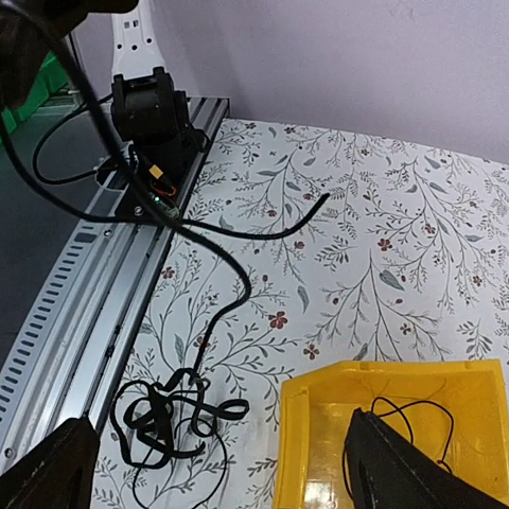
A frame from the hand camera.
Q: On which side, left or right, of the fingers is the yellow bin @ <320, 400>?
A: right
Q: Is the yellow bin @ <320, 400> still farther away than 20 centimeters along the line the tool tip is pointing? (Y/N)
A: N
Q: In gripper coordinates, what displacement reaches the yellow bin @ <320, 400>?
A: right: 9.0 centimeters, down: 14.6 centimeters, forward: 13.9 centimeters
